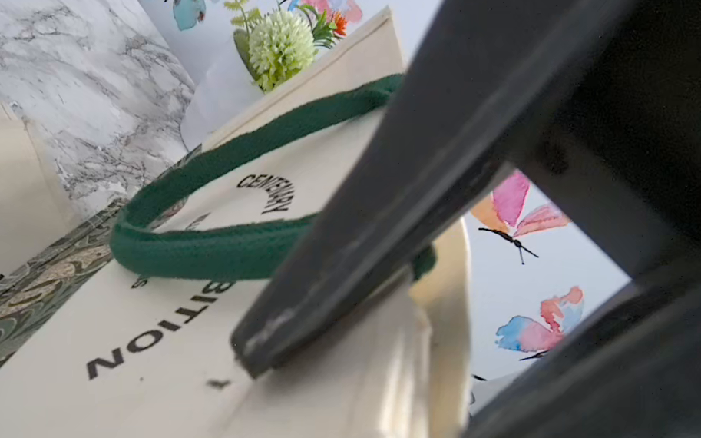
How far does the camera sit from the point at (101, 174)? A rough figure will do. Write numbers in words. forty-four centimetres
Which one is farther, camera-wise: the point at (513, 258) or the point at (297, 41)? the point at (513, 258)
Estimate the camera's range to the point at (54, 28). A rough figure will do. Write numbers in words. fifty-one centimetres
